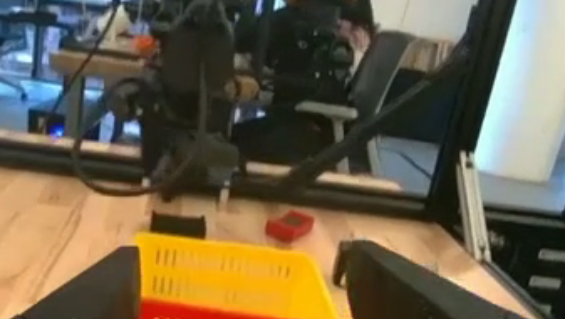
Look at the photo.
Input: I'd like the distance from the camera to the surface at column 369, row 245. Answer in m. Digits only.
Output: 0.11
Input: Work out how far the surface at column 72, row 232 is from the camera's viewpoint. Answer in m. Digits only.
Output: 0.55
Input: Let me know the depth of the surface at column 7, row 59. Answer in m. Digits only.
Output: 4.17
